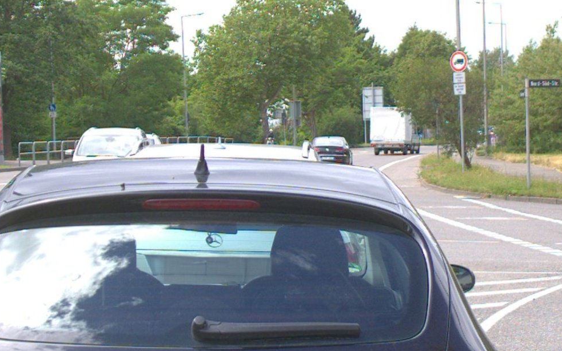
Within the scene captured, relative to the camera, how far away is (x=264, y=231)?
4898 mm

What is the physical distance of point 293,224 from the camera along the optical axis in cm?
484

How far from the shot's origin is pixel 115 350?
5.06 meters

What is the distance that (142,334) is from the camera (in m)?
5.14

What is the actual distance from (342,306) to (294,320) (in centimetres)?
14

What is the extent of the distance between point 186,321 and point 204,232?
374 mm

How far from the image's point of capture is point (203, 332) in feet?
16.8

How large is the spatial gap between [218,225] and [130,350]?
0.41m

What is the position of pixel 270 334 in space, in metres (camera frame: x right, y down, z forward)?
(-0.03, 0.43, 5.34)

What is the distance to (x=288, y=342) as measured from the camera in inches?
204

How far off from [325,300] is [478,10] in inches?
2411

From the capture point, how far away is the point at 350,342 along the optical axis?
508 centimetres

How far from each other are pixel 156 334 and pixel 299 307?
0.42 meters

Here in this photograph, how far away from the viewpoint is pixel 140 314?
17.6 ft

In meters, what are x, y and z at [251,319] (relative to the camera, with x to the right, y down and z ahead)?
(-0.08, 0.39, 5.30)

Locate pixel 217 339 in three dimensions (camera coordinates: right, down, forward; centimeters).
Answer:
(-16, 42, 505)

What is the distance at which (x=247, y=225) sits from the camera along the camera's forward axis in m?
4.95
